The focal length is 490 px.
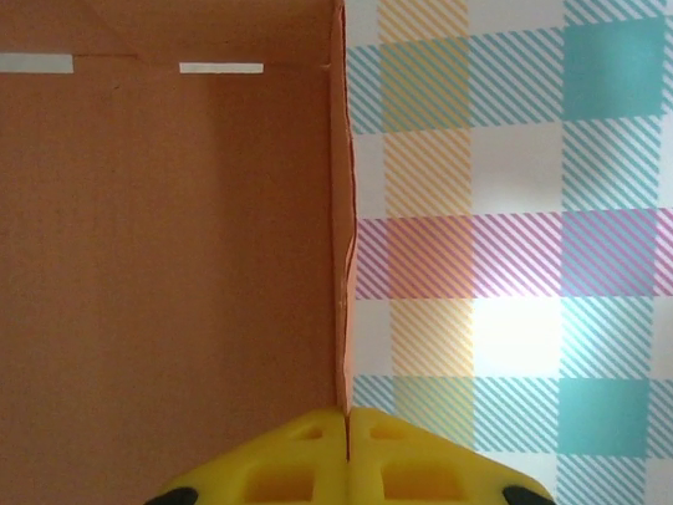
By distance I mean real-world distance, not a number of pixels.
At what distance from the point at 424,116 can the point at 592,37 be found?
0.550 feet

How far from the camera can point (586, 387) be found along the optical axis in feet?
1.659

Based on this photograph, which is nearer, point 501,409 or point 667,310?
point 667,310

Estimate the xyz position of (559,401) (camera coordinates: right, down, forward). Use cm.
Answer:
(23.6, 15.7, 51.4)

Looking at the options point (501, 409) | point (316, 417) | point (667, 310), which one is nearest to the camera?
point (316, 417)

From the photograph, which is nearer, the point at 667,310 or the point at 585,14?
the point at 585,14

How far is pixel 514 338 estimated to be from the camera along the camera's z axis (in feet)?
1.675

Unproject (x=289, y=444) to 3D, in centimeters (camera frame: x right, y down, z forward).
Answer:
(-0.7, 3.0, 7.6)

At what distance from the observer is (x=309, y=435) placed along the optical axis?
81 millimetres

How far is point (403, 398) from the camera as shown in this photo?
21.42 inches

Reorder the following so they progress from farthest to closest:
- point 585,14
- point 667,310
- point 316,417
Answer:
point 667,310, point 585,14, point 316,417

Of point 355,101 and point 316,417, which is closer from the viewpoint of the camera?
point 316,417

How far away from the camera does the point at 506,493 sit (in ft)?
0.203

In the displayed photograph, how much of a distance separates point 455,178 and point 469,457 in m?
0.447

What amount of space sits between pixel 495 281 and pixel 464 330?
0.202 feet

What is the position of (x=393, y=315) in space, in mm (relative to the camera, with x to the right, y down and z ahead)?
(62, 68, 529)

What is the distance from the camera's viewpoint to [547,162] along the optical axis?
475 millimetres

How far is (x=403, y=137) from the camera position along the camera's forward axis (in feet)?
1.622

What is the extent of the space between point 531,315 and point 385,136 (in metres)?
0.239

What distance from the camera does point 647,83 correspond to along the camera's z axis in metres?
0.446

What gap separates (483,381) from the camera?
0.525m

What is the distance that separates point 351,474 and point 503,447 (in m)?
0.533

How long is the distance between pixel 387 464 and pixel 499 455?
20.97 inches
